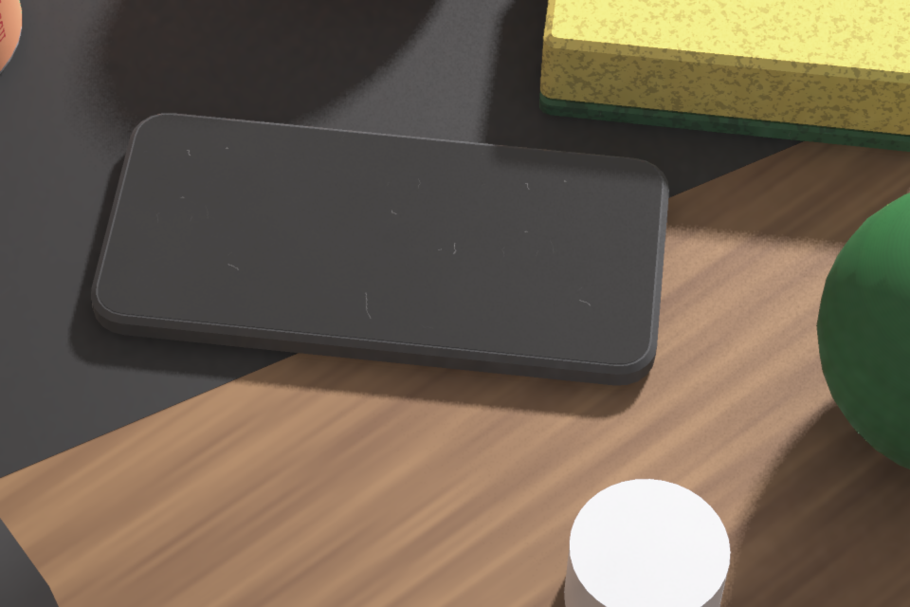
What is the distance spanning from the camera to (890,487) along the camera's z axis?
562 mm

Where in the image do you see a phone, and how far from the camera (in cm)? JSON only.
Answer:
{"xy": [386, 248], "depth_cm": 59.2}

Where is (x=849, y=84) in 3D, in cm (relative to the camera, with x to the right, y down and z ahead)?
(10.4, -5.7, 60.4)

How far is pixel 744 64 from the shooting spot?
1.979 feet

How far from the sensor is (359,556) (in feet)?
1.802

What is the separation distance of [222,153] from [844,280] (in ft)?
0.569

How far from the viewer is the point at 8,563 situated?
366 millimetres

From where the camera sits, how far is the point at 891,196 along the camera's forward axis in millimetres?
615

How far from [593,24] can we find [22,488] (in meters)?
0.192

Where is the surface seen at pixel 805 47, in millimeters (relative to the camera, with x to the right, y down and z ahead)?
(92, -67, 605)

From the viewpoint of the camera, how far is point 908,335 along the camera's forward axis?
517mm

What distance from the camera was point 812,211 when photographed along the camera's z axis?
24.09 inches

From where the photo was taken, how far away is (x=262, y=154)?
61.0 cm

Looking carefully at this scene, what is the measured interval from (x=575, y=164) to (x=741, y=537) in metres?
0.115

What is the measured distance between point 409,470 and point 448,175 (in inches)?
3.41
